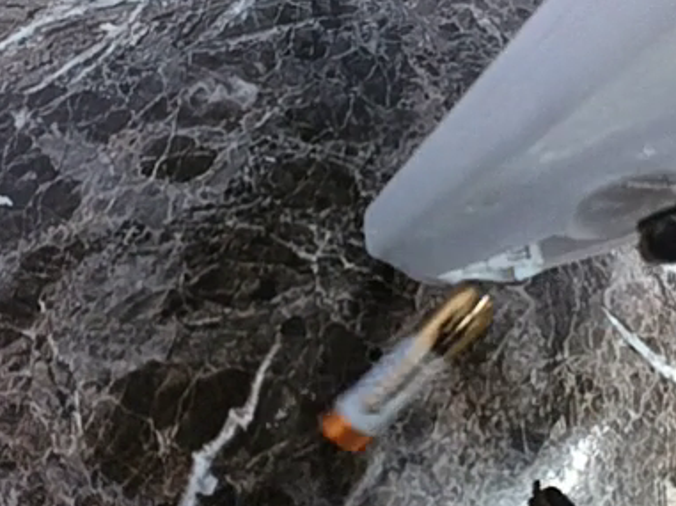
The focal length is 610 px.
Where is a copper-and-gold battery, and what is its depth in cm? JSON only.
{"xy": [371, 403], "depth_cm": 12.7}
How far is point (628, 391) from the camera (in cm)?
16.0
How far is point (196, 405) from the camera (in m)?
0.127
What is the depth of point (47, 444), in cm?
11.2
